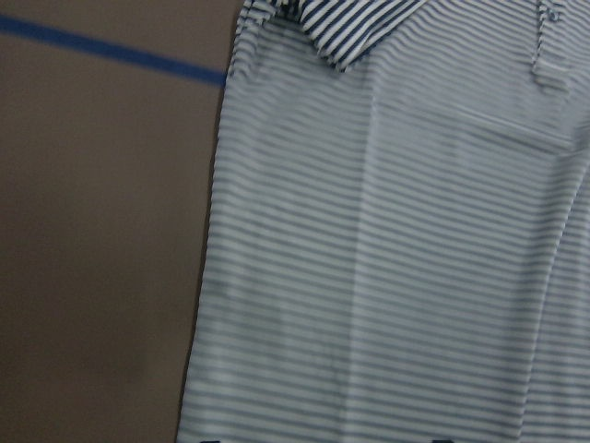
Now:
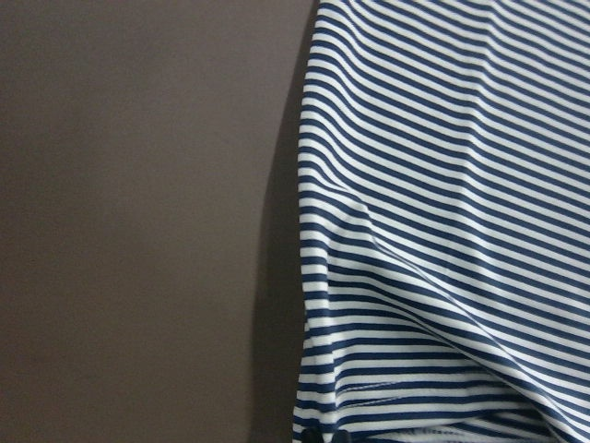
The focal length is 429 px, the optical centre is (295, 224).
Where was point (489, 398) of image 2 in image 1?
out of view
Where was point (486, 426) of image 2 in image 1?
out of view
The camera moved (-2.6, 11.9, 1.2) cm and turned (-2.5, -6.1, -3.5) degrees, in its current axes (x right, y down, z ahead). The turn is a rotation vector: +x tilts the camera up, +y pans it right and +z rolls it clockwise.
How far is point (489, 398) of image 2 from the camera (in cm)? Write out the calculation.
Same point in image 1: out of view, so can't triangulate
Estimated depth ~ 19.8 cm
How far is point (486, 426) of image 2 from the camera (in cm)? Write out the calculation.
Same point in image 1: out of view, so can't triangulate
Estimated depth ~ 19.6 cm
